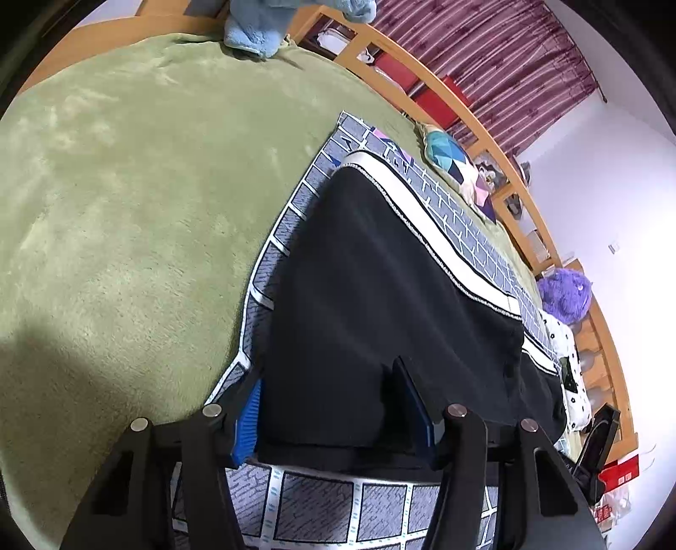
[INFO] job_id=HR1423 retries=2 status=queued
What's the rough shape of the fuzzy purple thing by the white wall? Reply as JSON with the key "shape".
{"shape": "round"}
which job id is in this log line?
Job id HR1423.
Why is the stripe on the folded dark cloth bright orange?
It isn't orange; the stripe on that cloth is white.
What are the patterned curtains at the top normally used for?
They cover a window to block light and give privacy.
Quick check: how far is the green blanket at column 126, row 191 from the spot at column 380, row 304?
16.5 centimetres
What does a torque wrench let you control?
It lets you tighten a bolt or nut to a set torque.
